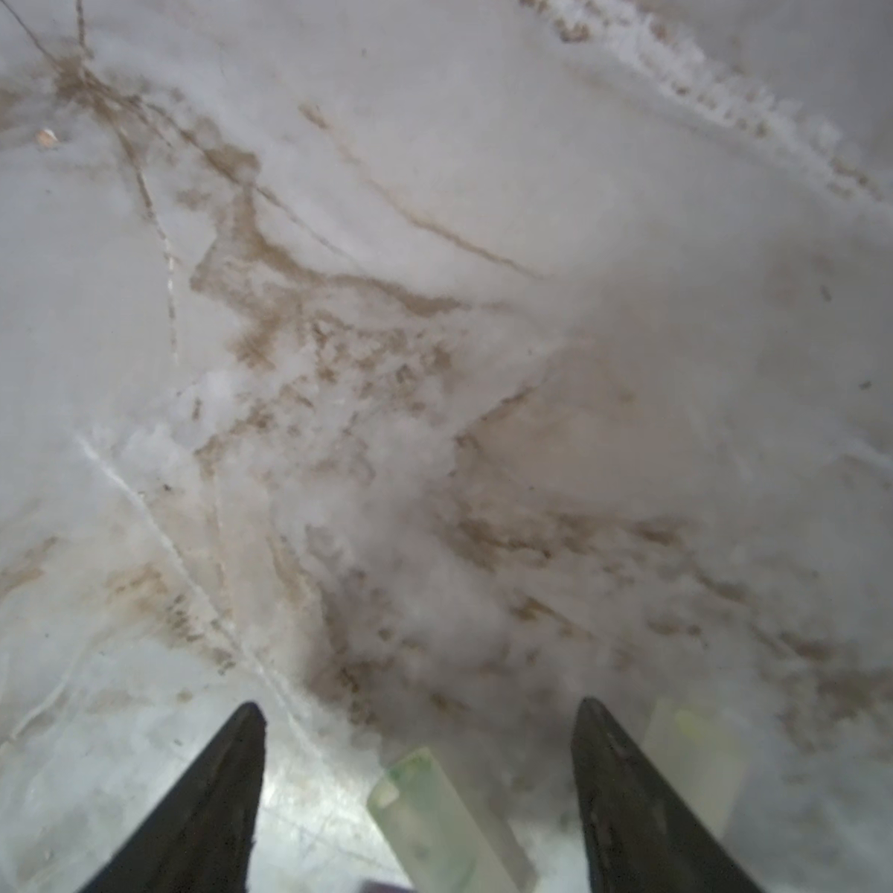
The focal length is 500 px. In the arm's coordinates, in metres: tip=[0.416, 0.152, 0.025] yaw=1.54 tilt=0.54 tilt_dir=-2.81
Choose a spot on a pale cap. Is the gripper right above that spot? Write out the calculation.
Pale cap: pixel (438, 812)
Going straight down, the gripper lands at: (422, 706)
Gap right in the picture ≈ 0.004 m
Gap up in the picture ≈ -0.019 m
Picture right, in the arm's axes = (cos(yaw), sin(yaw)) = (cos(1.54), sin(1.54)) = (0.031, 1.000)
Picture up, in the arm's axes = (-sin(yaw), cos(yaw)) = (-1.000, 0.031)
Move = gap right × picture right + gap up × picture up = 0.004 × (0.031, 1.000) + (-0.019) × (-1.000, 0.031) = (0.019, 0.003) m
Target = tip + move = (0.416, 0.152) + (0.019, 0.003) = (0.435, 0.155) m
Length of the move = √(0.019² + 0.003²) = 0.019 m
Lined up (within 0.02 m)? 0.019 < 0.02, so yes
